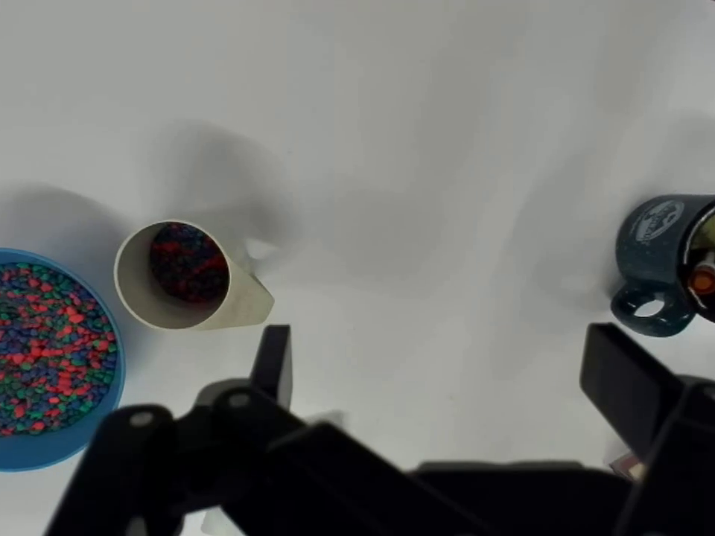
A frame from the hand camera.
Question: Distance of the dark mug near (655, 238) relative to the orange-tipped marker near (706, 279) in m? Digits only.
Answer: 0.06

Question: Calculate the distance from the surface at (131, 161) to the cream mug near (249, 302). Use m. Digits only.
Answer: 0.17

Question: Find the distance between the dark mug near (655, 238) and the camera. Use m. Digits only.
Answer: 0.45

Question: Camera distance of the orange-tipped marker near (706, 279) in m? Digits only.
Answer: 0.40

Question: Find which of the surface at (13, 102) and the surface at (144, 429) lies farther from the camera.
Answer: surface at (13, 102)

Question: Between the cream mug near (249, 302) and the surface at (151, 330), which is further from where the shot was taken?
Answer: surface at (151, 330)

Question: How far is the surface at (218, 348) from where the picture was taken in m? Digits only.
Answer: 0.48

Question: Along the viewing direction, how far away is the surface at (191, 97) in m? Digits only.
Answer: 0.45

